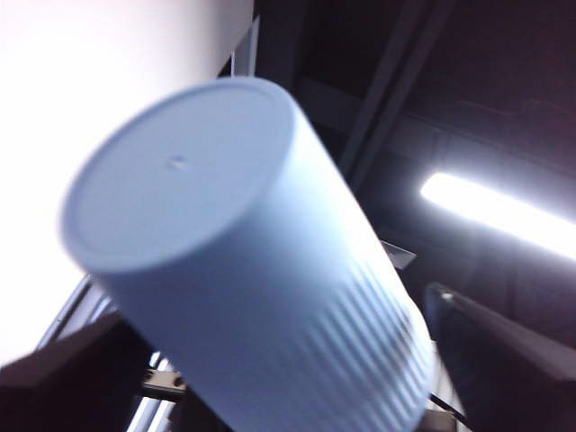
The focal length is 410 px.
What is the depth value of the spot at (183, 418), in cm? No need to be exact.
~17 cm

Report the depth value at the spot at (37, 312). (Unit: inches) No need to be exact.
~48 in

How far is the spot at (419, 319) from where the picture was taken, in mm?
~118 mm

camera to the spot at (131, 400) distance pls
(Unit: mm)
~104 mm

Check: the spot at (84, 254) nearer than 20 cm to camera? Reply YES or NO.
YES

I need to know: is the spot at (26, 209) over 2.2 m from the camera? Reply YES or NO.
NO

